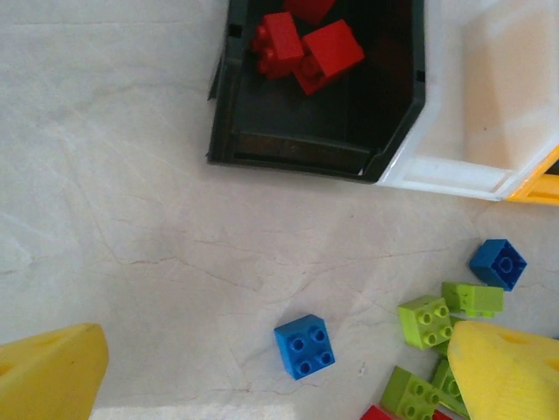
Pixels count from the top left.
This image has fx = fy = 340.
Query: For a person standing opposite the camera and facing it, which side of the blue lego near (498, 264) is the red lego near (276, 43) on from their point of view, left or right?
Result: right
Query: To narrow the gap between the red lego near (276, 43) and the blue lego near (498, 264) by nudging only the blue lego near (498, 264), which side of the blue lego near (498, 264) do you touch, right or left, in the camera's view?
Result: right
